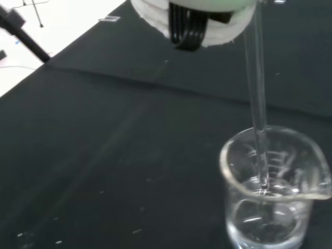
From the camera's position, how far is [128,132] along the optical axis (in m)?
0.413

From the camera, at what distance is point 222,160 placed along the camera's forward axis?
0.231 meters

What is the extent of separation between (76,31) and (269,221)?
251.8cm

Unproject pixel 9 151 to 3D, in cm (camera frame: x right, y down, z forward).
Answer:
(-20.8, 3.5, 42.3)

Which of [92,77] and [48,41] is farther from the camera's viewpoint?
[48,41]

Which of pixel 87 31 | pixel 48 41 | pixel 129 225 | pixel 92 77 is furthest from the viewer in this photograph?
pixel 48 41

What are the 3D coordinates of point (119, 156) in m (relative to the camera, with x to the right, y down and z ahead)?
(-0.058, 0.038, 0.384)

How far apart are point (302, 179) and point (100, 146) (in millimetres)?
245

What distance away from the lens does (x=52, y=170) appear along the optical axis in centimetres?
38.5

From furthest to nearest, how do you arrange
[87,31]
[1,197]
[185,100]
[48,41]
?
[48,41] → [87,31] → [185,100] → [1,197]

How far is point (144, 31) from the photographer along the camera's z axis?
615 mm

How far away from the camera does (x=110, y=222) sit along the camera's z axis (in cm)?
31.9

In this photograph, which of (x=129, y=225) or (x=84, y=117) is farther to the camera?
(x=84, y=117)

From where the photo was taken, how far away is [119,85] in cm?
49.7

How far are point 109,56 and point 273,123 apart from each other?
1.054 ft

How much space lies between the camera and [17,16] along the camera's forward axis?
22.63 inches

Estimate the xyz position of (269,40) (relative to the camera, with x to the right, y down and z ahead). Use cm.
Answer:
(16.6, -13.8, 51.9)

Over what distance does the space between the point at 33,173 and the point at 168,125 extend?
17.5 cm

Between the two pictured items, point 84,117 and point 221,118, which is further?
point 84,117

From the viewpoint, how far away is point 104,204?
1.103 ft

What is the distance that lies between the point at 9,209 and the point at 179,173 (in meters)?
0.190

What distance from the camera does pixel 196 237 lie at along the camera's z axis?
293mm

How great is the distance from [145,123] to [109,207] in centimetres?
12.9
